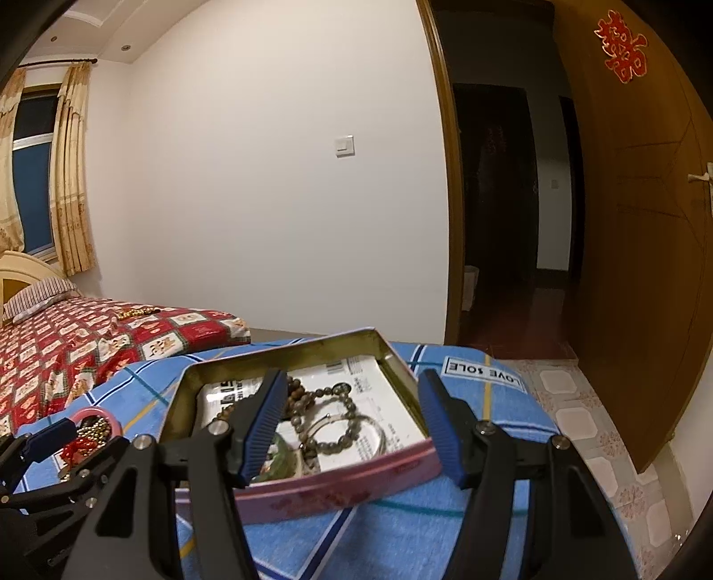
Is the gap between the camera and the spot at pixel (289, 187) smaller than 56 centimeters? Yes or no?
no
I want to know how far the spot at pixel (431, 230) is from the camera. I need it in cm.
about 113.4 centimeters
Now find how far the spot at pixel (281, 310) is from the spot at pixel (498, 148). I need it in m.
about 2.475 meters
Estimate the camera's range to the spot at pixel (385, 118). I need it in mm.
about 988 millimeters
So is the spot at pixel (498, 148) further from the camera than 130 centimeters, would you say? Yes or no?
yes
